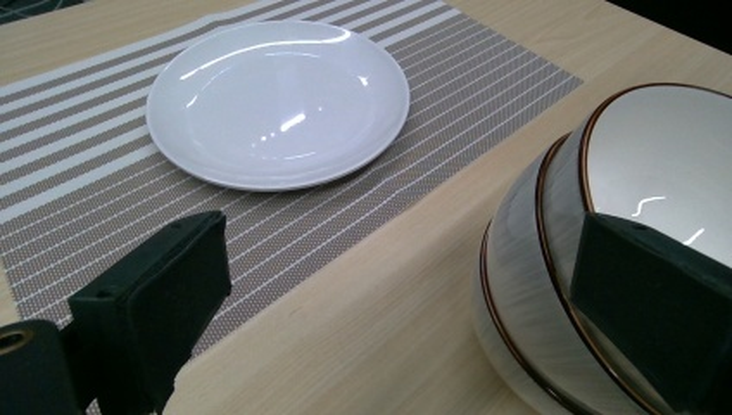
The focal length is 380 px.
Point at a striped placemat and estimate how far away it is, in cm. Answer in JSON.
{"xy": [92, 191], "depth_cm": 25.4}
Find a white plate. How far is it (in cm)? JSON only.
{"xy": [278, 102], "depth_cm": 30.3}
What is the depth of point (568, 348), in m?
0.118
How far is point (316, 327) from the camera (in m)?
0.207
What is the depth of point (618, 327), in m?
0.078
